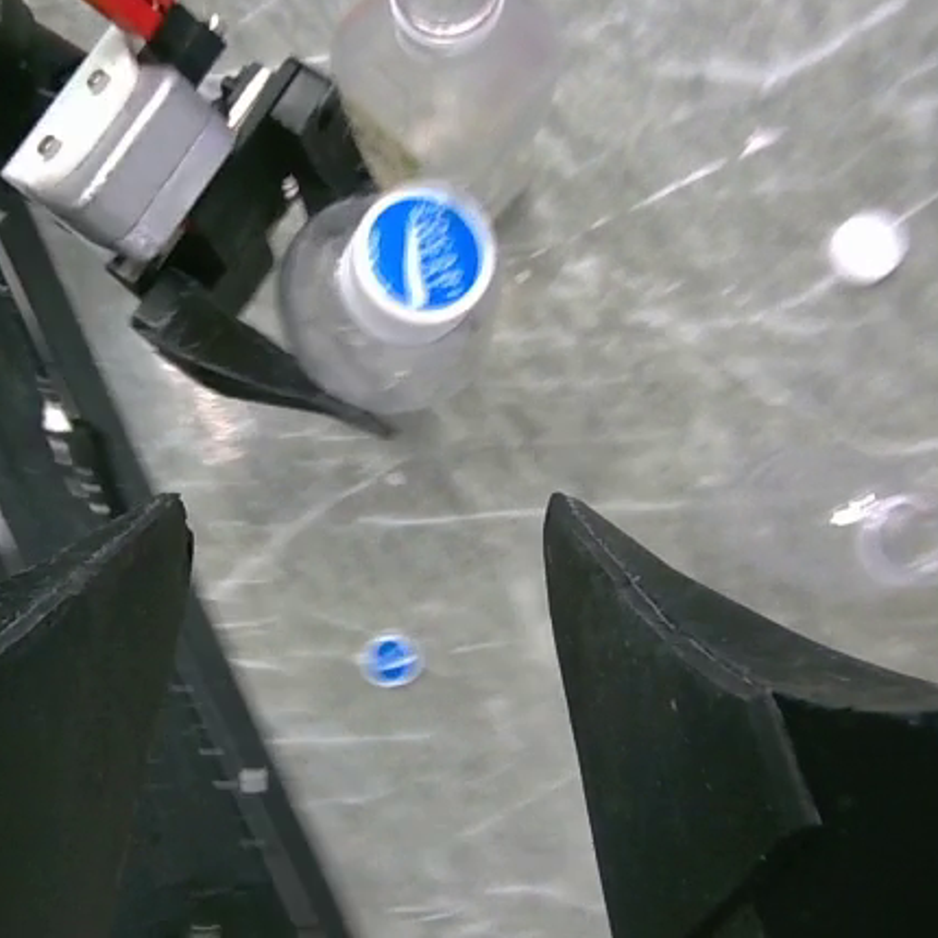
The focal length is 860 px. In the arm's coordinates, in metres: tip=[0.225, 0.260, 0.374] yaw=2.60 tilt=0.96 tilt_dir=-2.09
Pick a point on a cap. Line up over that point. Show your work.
Cap: at (417, 260)
Going straight down, the gripper lands at: (414, 492)
Offset right in the image ~ 0.009 m
Offset up in the image ~ 0.052 m
Image right, in the arm's axes = (cos(yaw), sin(yaw)) = (cos(2.60), sin(2.60)) = (-0.857, 0.516)
Image up, in the arm's axes = (-sin(yaw), cos(yaw)) = (-0.516, -0.857)
Move = offset right * image right + offset up * image up = 0.009 * (-0.857, 0.516) + 0.052 * (-0.516, -0.857) = (-0.035, -0.040) m
New position = tip + move = (0.225, 0.260) + (-0.035, -0.040) = (0.190, 0.220) m
Length of the move = sqrt((-0.035)**2 + (-0.040)**2) = 0.053 m
Lined up to begin with (within 0.02 m)? 0.053 >= 0.02, so no
